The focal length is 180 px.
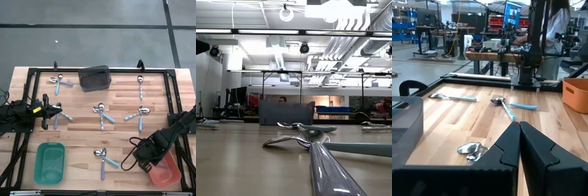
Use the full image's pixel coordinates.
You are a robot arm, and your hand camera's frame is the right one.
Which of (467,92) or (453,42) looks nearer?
(467,92)

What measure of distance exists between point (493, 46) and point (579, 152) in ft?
5.65

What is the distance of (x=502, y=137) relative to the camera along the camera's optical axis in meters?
0.08

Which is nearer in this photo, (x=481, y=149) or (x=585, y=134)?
(x=481, y=149)

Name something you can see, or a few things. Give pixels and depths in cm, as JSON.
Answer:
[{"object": "table", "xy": [547, 117], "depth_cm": 50.9}]

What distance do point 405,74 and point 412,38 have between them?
2.05m

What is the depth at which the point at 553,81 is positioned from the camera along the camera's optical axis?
0.79 m

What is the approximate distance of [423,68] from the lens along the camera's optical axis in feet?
14.25

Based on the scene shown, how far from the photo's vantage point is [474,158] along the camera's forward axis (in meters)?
0.34

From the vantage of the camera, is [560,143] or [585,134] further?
[585,134]

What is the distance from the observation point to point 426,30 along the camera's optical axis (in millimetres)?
5006

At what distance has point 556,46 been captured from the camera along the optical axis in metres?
1.89

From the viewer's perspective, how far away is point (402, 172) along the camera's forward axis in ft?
0.12

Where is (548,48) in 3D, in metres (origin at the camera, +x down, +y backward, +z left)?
(-0.554, -1.912, -0.652)

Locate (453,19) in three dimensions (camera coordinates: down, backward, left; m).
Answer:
(-2.139, -4.924, 0.977)

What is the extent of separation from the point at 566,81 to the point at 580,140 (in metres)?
0.28

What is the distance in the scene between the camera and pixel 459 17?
4.80m

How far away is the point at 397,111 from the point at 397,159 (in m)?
0.21
